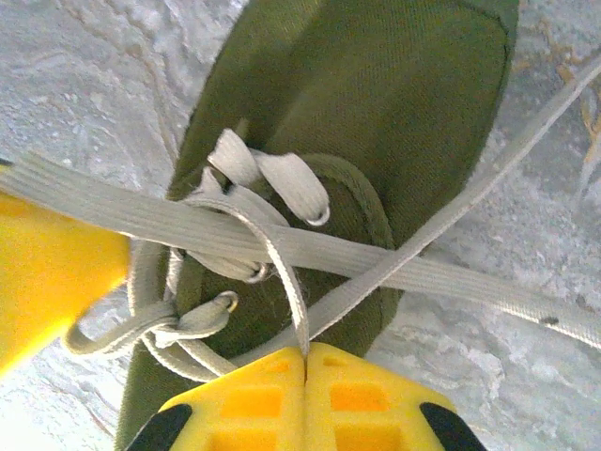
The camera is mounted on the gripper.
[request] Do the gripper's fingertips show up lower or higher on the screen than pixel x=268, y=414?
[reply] higher
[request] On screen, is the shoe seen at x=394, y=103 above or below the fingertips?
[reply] above
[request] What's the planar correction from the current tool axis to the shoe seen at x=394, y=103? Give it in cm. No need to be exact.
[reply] 3 to the right, 6 up
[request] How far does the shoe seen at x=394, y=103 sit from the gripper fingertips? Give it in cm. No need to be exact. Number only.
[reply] 8
